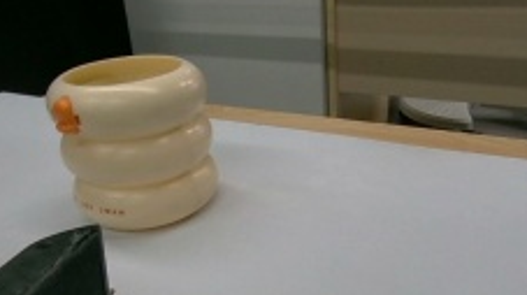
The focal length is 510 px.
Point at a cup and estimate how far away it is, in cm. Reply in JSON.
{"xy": [135, 140], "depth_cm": 30.9}
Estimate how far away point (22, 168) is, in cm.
44.9
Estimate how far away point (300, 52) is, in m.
1.532
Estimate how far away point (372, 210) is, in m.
0.346
